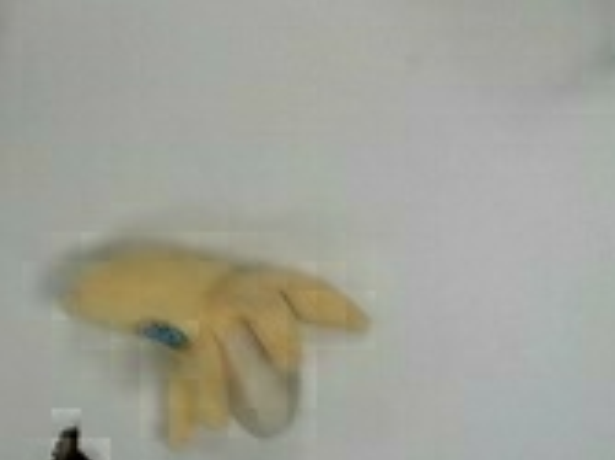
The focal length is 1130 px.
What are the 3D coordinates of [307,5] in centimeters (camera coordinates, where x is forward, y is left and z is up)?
(51.4, 0.1, 9.9)

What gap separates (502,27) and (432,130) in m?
0.055

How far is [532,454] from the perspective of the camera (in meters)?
0.508

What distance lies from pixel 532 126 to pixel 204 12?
0.152 m

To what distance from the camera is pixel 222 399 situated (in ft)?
1.602

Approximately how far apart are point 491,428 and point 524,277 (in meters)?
0.067

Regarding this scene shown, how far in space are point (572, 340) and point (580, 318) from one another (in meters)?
0.010

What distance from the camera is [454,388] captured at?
1.663ft

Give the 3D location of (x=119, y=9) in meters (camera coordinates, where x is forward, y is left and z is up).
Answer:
(0.500, 0.083, 0.098)

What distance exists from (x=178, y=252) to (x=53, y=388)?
0.265 ft

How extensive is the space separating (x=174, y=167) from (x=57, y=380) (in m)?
0.107

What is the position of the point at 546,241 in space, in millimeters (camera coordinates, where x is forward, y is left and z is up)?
(517, -103, -5)

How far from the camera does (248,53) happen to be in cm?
50.8

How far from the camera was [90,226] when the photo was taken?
49.2cm

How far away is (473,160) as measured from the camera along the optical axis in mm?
516

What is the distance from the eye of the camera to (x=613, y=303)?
0.519 meters

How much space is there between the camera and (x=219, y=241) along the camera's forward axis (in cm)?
49.8

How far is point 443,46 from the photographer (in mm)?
519
